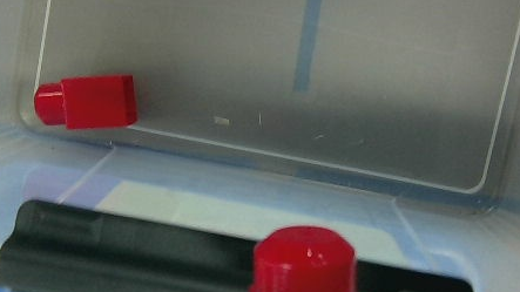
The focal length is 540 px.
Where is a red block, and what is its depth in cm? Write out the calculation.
Location: (93, 102)
Endpoints: (34, 105), (135, 100)
Apparent size = sqrt((135 - 34)**2 + (105 - 100)**2) = 101 px
Physical size ~ 6.1 cm
Depth = focal length * physical size / apparent size = 540 * 6.1 / 101 = 32.6 cm
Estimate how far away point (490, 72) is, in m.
0.367
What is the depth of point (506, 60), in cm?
36.7
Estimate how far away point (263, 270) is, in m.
0.143
